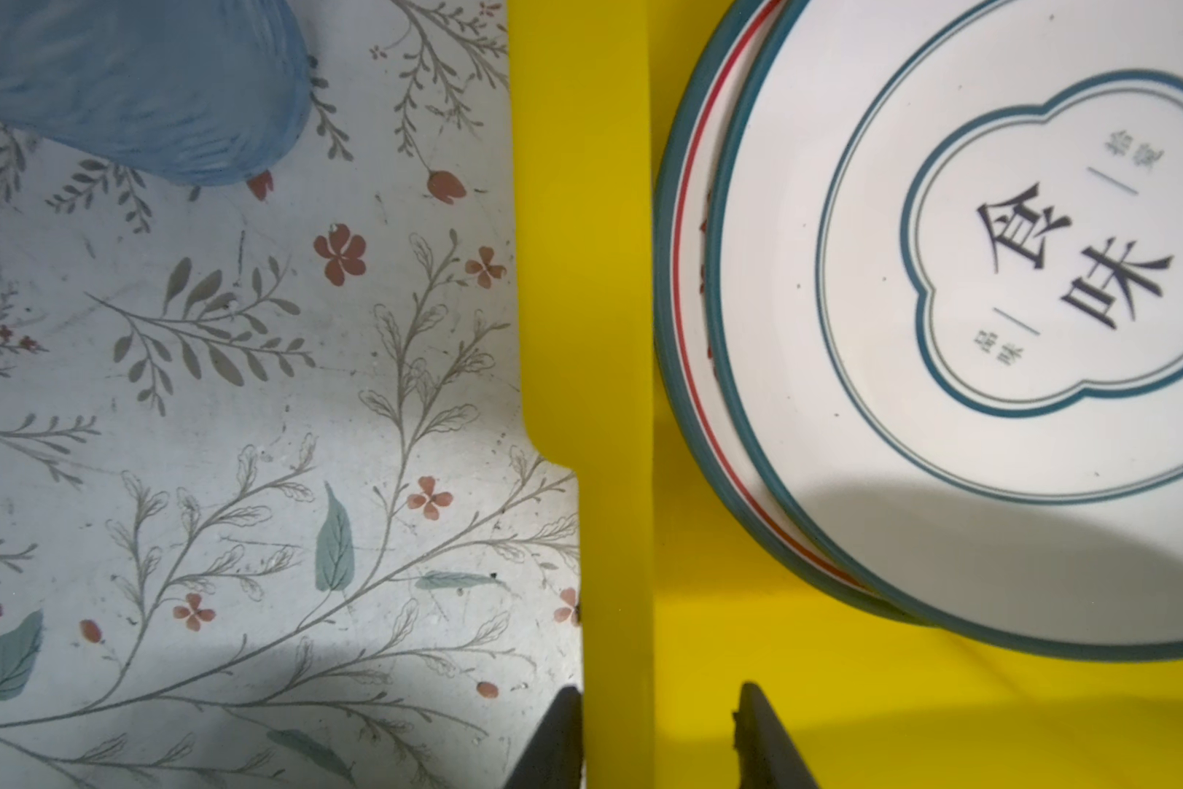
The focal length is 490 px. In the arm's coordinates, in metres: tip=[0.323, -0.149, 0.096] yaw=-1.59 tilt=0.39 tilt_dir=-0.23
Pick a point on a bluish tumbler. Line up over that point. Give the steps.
Bluish tumbler: at (161, 82)
Where the gripper would land: (651, 718)
Offset right in the image ≈ -0.107 m
Offset up in the image ≈ 0.124 m
Image right, in the arm's axes = (cos(yaw), sin(yaw)) = (cos(-1.59), sin(-1.59)) = (-0.019, -1.000)
Image up, in the arm's axes = (-sin(yaw), cos(yaw)) = (1.000, -0.019)
Move = offset right · image right + offset up · image up = -0.107 · (-0.019, -1.000) + 0.124 · (1.000, -0.019) = (0.126, 0.105) m
New position = tip + move = (0.323, -0.149) + (0.126, 0.105) = (0.449, -0.044) m
Length of the move = √(0.126² + 0.105²) = 0.164 m
Lined up already (within 0.02 m)? 0.164 ≥ 0.02, so no
